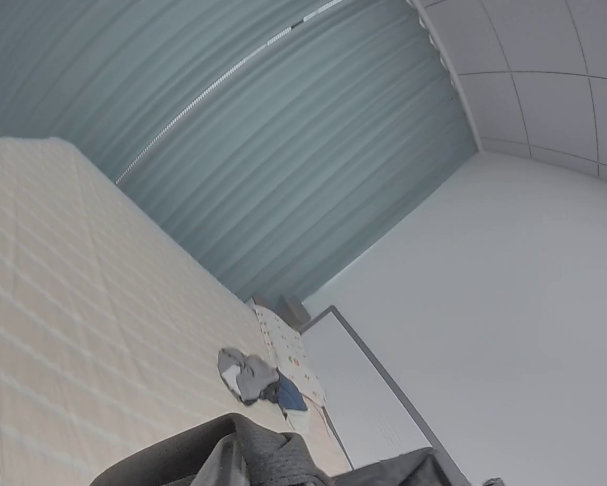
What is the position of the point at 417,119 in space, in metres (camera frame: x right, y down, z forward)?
(0.929, -1.005, 2.148)

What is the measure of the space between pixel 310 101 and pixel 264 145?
1.434 ft

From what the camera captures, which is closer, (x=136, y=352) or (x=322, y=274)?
(x=136, y=352)

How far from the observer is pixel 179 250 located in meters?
1.429

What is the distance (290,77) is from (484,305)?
1.796 metres

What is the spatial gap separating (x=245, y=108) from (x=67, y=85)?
3.726ft

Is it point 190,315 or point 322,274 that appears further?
point 322,274

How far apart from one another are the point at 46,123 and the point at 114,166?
55.0cm

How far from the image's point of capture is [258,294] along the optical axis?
7.116ft

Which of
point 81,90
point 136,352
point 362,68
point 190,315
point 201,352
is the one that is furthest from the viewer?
point 362,68

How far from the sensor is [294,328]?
2081 millimetres

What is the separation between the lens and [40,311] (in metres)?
0.364

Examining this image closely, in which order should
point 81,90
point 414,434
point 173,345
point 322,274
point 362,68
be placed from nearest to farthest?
point 173,345 → point 414,434 → point 81,90 → point 362,68 → point 322,274

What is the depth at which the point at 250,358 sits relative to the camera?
903 mm

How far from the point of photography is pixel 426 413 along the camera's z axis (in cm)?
114.9

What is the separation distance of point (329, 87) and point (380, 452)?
220.0 centimetres

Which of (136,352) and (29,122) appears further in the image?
(29,122)

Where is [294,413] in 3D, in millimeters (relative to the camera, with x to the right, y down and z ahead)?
(-16, 678, 969)

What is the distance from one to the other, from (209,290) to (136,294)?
25.70 inches

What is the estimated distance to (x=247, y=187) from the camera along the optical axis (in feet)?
6.081

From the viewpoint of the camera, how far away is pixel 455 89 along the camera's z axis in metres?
2.180

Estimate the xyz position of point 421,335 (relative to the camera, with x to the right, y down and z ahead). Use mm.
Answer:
(712, 513, 1515)

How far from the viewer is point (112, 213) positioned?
38.84 inches
